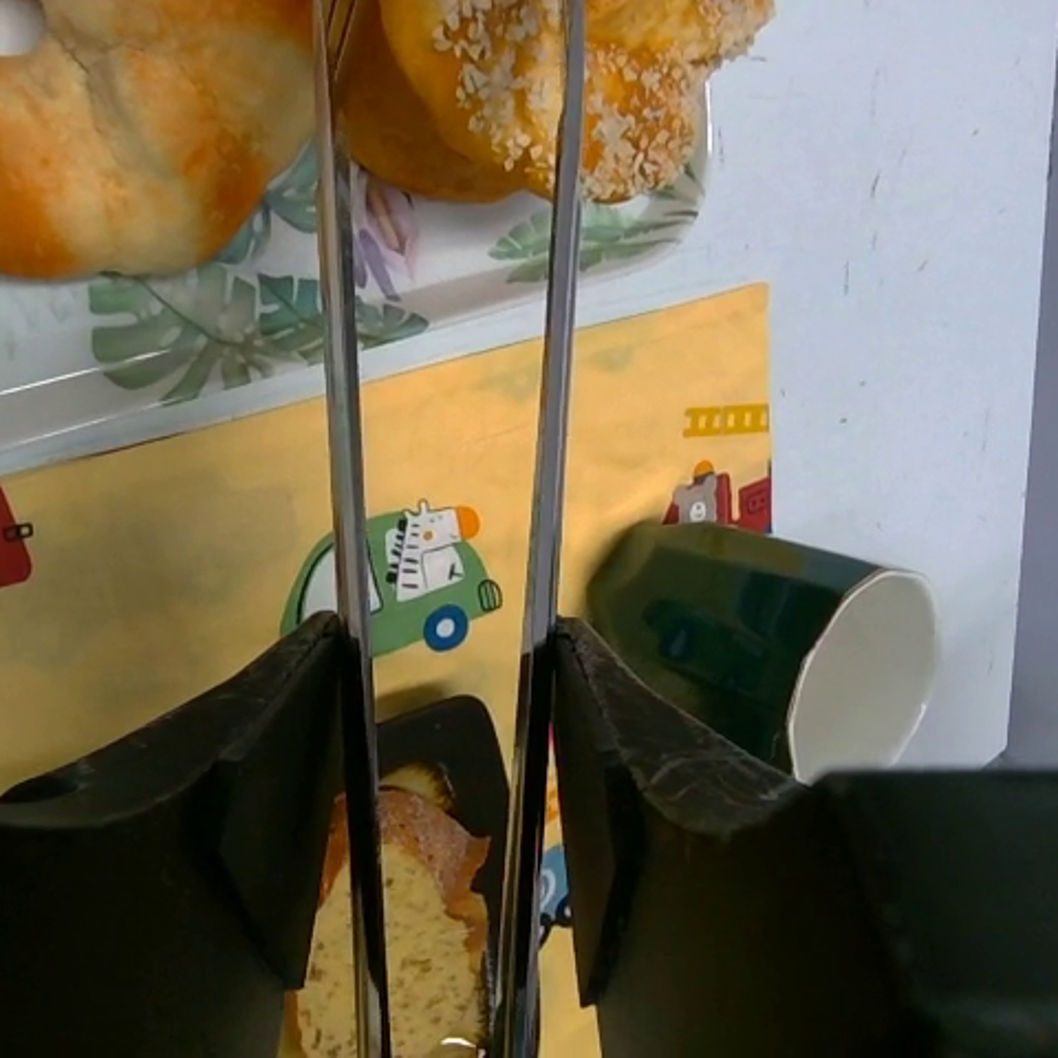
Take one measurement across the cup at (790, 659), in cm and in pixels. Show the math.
True size ≈ 12.9 cm
Edges: (587, 606), (928, 695)
Apparent size = sqrt((928 - 587)^2 + (695 - 606)^2) = 352 px
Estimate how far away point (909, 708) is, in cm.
31.0
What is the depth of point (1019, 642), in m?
0.63
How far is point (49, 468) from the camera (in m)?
0.23
